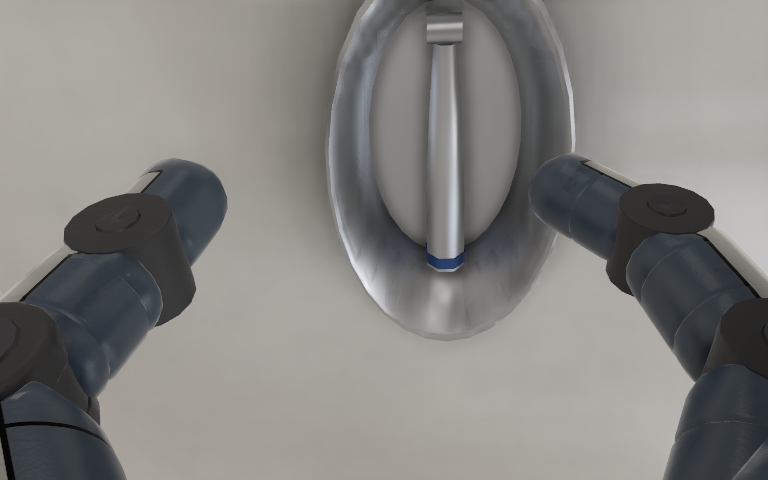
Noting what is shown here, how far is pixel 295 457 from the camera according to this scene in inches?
17.55

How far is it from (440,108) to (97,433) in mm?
190

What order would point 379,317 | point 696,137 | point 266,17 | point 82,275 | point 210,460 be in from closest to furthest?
point 82,275 < point 266,17 < point 696,137 < point 379,317 < point 210,460

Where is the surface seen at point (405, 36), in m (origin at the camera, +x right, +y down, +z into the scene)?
(0.008, -0.080, 0.241)

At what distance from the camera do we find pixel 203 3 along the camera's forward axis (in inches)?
9.37

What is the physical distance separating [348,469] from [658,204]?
0.393 meters

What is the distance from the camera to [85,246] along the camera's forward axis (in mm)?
108

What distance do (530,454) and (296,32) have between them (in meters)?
0.330

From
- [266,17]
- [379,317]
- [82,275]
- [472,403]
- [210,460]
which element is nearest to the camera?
[82,275]

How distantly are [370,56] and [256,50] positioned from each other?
0.050 meters

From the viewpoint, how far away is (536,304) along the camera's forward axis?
0.337 m

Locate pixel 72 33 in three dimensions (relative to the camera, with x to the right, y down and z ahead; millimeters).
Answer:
(-125, -83, 248)

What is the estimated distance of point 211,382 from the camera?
0.392 metres

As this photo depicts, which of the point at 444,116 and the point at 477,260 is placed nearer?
the point at 444,116

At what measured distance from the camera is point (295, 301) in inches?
13.47

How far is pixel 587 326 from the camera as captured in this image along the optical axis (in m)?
0.347

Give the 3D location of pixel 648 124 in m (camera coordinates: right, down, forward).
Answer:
(0.114, -0.050, 0.265)

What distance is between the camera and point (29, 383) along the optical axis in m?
0.084

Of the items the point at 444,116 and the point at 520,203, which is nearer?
the point at 444,116

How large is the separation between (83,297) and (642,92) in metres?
0.232

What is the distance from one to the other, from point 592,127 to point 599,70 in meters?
0.026

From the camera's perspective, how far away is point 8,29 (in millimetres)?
247

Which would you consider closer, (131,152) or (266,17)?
(266,17)
